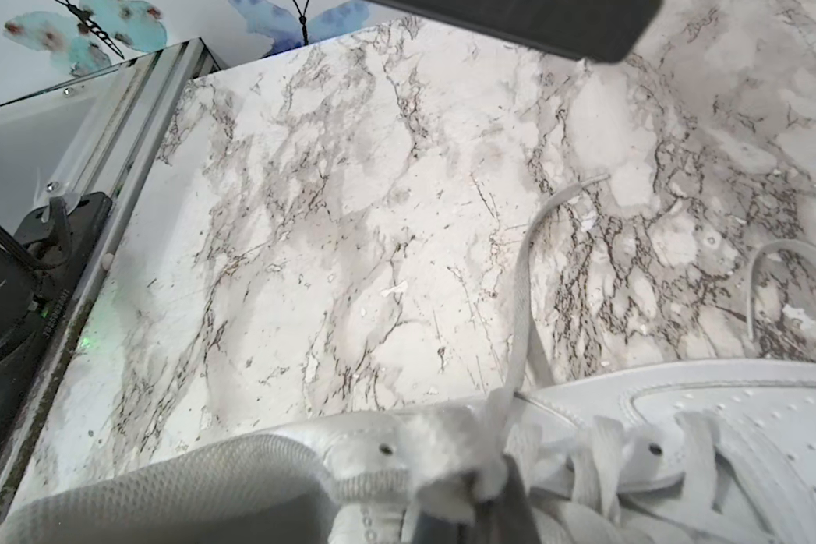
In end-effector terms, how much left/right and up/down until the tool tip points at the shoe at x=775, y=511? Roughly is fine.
right: 82 mm, then down: 43 mm
